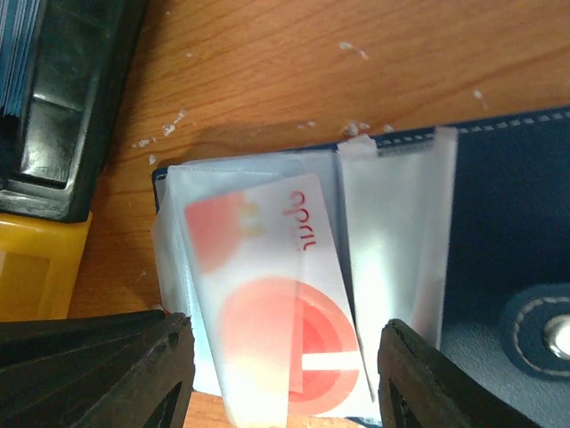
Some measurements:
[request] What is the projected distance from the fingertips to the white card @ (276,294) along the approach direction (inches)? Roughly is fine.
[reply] 1 in
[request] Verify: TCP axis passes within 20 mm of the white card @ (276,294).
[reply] yes
